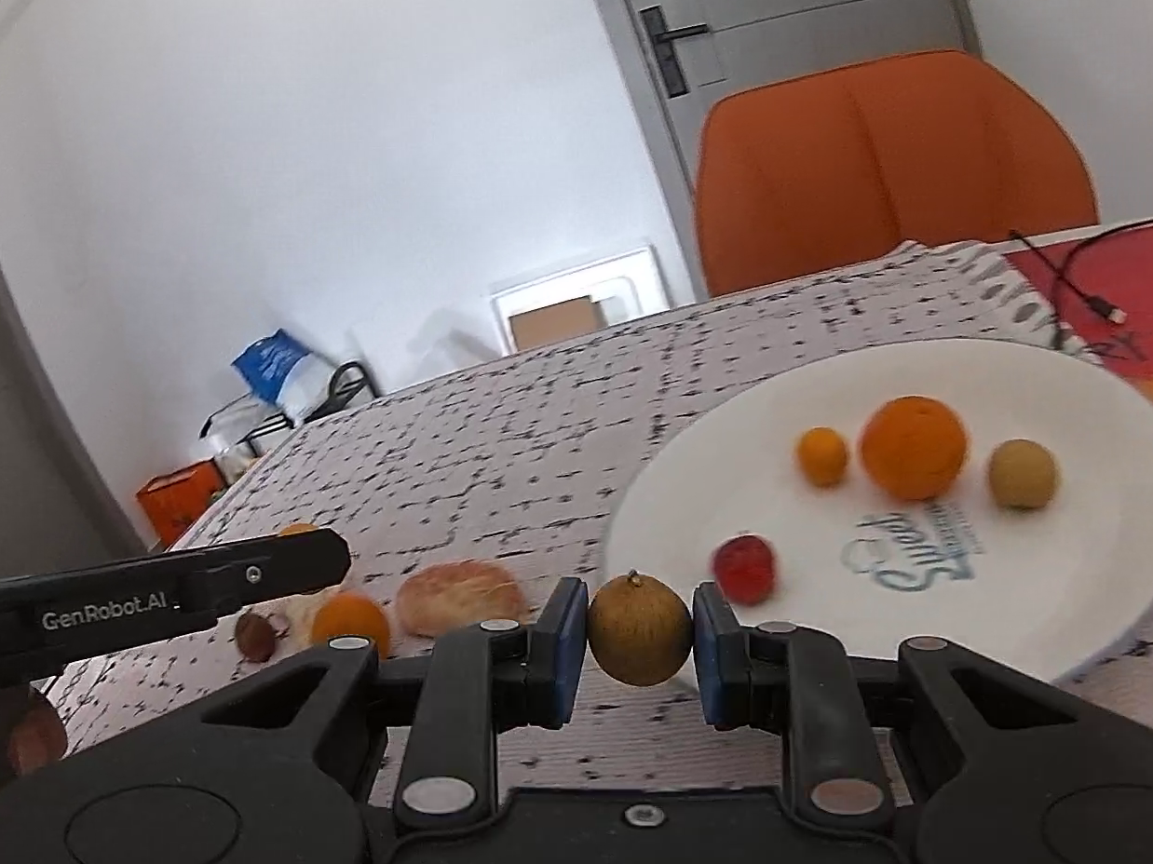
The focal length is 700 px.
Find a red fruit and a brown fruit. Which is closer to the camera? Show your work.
Red fruit: at (746, 560), depth ≈ 23.5 cm
Brown fruit: at (637, 619), depth ≈ 11.9 cm
Comparison: 11.9 < 23.5
Answer: brown fruit
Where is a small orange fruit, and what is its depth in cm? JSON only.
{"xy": [912, 447], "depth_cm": 24.1}
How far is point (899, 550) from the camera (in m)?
0.24
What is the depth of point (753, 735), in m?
0.19
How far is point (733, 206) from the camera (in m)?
0.71
